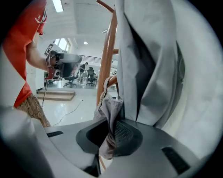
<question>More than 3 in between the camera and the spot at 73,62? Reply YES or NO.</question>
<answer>YES</answer>
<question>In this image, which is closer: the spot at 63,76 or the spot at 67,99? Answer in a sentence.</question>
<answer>The spot at 63,76 is nearer.</answer>
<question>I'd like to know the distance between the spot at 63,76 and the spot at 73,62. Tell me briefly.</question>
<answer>Best guess: 3.9 in.</answer>
